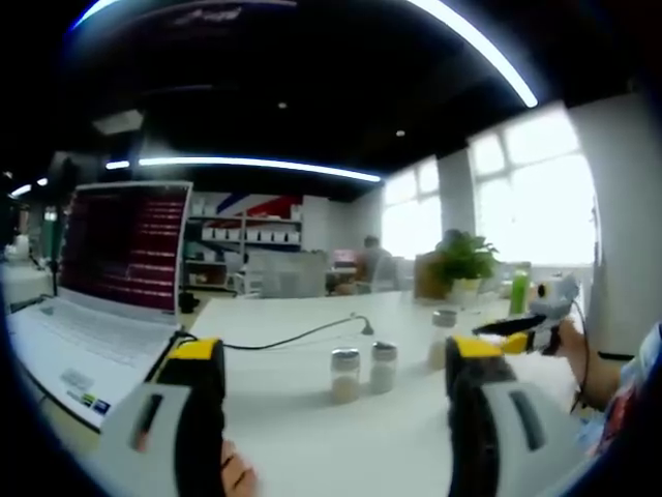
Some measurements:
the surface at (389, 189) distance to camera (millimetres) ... 4276
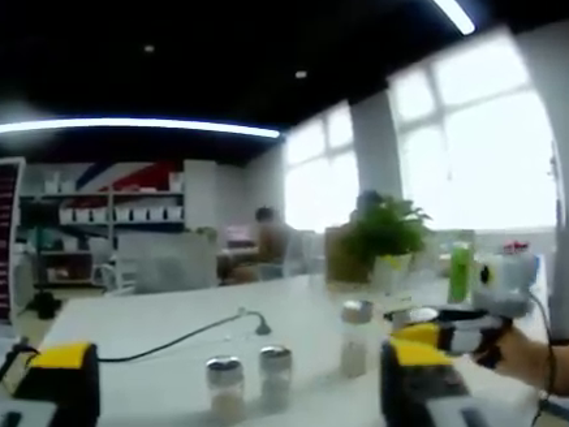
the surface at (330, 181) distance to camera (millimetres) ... 3694
